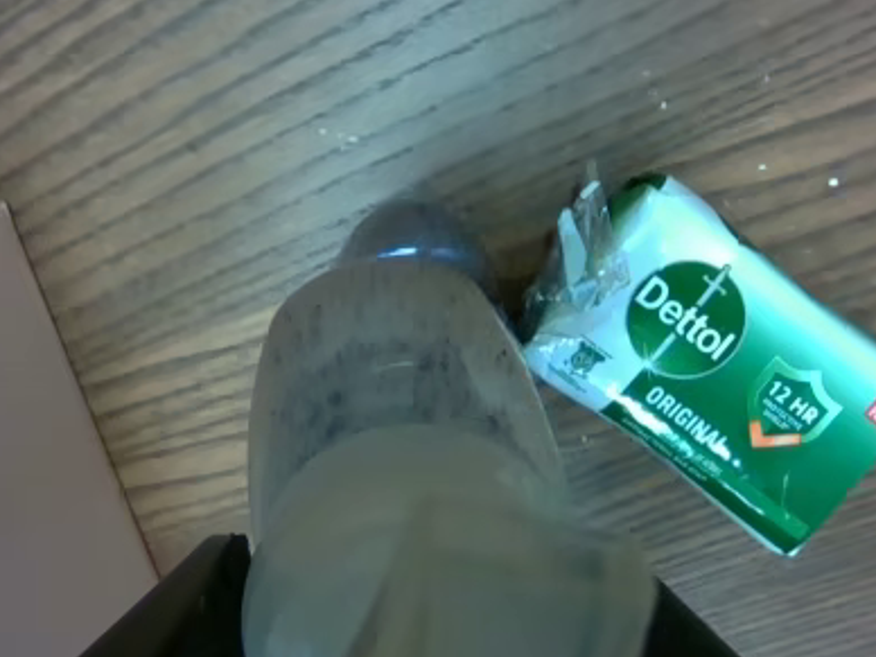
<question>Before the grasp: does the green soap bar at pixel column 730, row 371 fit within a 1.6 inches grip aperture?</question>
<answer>no</answer>
